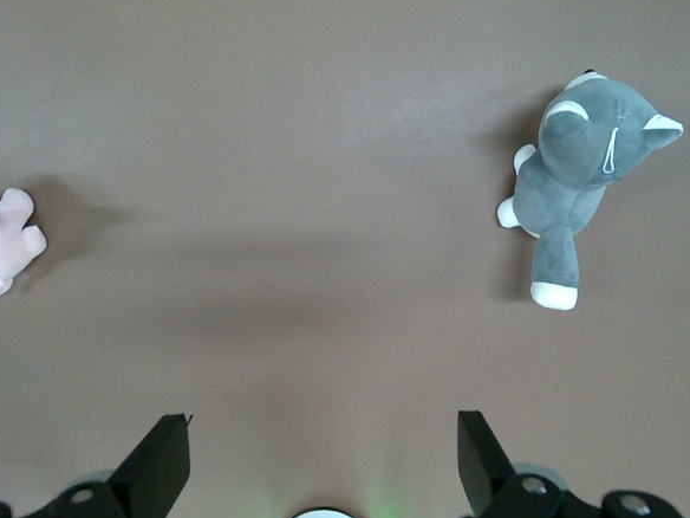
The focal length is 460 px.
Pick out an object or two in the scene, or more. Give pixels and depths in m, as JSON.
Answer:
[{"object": "pale plush", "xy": [2, 243], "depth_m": 0.587}, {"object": "dog plush", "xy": [581, 174], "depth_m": 0.485}]

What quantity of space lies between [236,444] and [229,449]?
0.051ft

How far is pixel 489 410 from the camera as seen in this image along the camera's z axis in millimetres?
681

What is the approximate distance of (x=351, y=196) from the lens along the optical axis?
2.044 ft

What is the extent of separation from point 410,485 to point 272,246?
42.8cm

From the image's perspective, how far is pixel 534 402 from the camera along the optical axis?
675 millimetres

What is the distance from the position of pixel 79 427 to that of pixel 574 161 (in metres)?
0.782

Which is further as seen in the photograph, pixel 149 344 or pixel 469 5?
pixel 149 344

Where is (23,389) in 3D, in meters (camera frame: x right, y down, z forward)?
(-0.488, 0.198, 0.699)

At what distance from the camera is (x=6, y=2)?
58.7 cm

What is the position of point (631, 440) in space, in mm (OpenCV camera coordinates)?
(435, 275, 683)

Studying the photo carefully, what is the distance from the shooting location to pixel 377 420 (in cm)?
69.0

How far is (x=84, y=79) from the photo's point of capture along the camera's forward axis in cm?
60.3

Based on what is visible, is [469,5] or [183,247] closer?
[469,5]

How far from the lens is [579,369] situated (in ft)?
2.173

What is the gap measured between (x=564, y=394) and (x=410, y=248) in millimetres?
320

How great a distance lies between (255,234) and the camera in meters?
0.638

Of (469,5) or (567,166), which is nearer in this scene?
(567,166)
